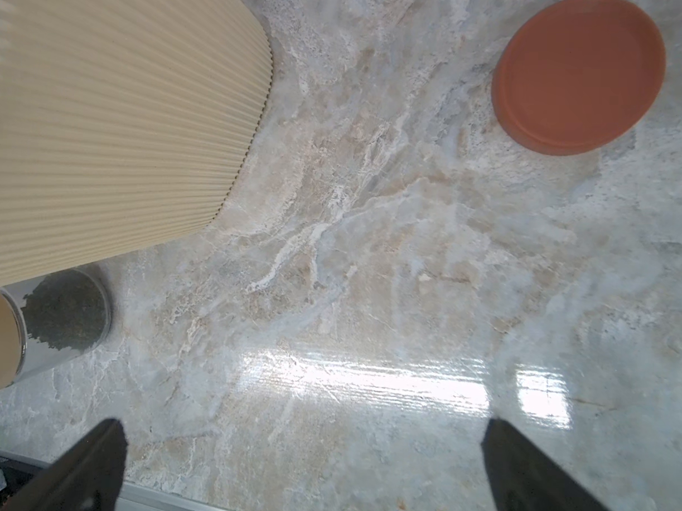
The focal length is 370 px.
Operator: Suppose you drive the end effector forward by 110 millimeters. Would you still come up short of the reddish-brown lid?
1) No
2) Yes
Robot: 2
Operator: Is the reddish-brown lid leftward or rightward of the gripper?
1) right
2) left
Robot: 1
Operator: vertical distance from gripper axis to the reddish-brown lid (gripper frame)?
1) down 71 millimeters
2) up 71 millimeters
Robot: 2
